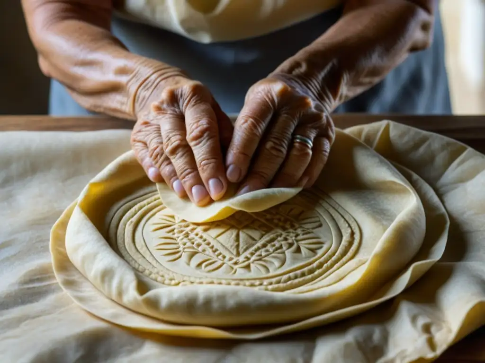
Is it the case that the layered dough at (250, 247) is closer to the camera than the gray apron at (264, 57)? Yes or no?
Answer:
Yes.
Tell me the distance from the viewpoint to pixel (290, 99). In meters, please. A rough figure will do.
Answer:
0.70 meters.
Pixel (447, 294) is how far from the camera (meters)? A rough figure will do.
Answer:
0.58 meters.
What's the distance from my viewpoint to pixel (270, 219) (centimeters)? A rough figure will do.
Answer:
66 centimeters.
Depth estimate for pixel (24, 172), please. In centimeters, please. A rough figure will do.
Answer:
74 centimeters.
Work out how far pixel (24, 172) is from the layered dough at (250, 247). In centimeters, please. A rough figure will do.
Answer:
25 centimeters.
